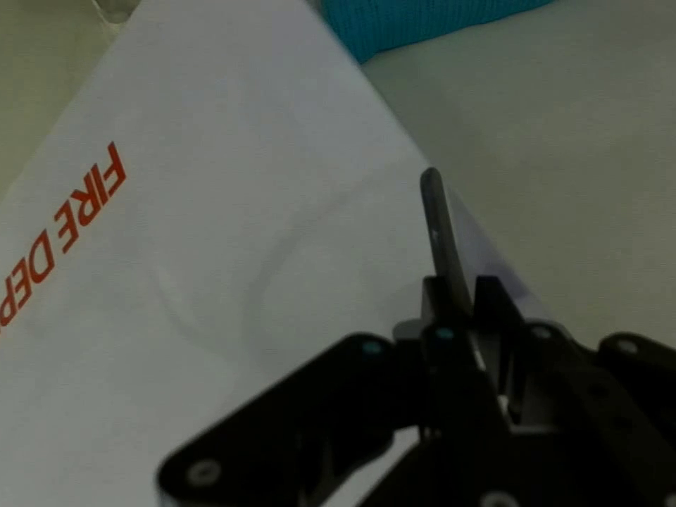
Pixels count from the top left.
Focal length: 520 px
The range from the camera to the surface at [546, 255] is 596mm.
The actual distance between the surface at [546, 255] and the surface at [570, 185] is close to 105mm.
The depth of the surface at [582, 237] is 597mm.
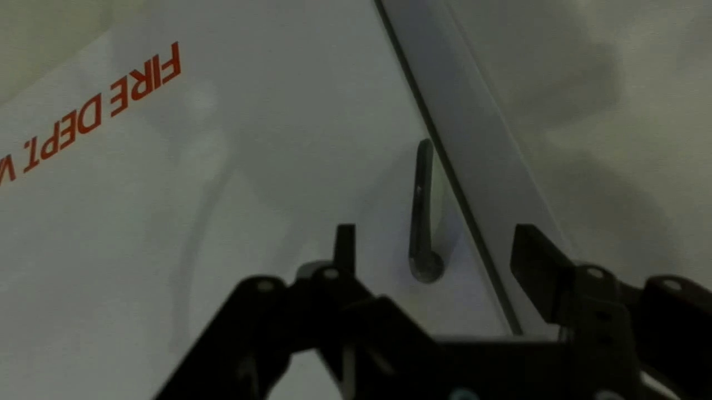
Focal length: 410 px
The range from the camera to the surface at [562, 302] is 129mm.
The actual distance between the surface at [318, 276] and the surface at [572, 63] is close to 292mm.
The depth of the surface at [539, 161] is 307mm.
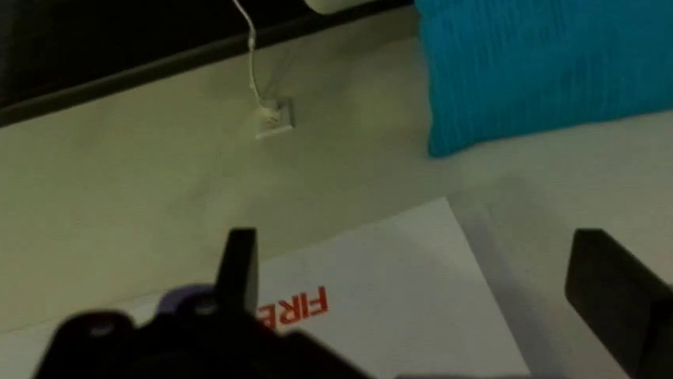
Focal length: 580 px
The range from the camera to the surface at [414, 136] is 951mm.
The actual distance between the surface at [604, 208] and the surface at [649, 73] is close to 239mm.
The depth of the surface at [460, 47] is 852mm.
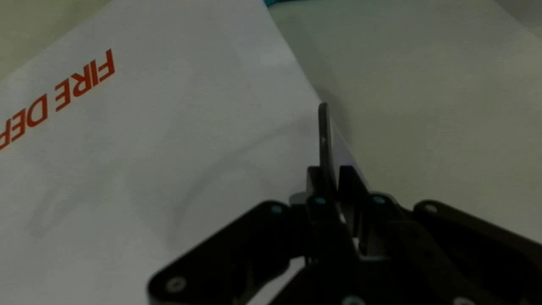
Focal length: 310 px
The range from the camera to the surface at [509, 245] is 98mm.
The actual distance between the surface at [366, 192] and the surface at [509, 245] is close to 53mm.
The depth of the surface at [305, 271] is 92mm.
